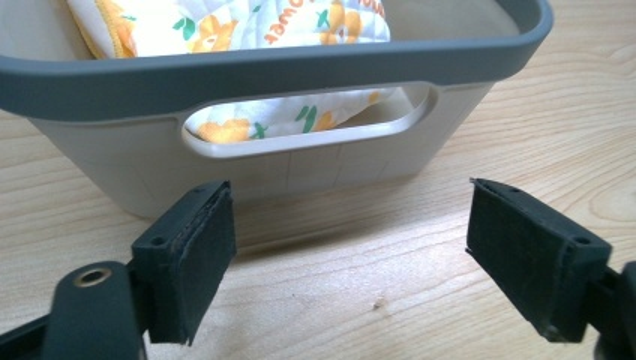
Q1. Give me the range from the camera to the spot at pixel (258, 261).
A1. About 14.5 cm

Q2. Compute the depth of the spot at pixel (354, 21) in camera coordinates.
A2. About 14.4 cm

Q3. Along the viewing direction, how far away is the spot at pixel (495, 93)?
A3. About 23.5 cm

